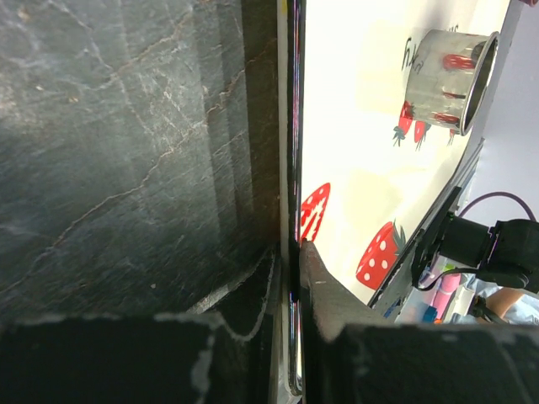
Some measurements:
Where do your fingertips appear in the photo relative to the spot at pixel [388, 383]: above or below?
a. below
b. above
b.
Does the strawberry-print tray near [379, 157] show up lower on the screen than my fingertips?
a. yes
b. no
b.
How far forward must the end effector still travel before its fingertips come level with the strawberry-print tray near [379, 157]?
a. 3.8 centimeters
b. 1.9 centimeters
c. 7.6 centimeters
c.
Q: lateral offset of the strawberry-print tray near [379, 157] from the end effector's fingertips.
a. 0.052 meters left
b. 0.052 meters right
b.
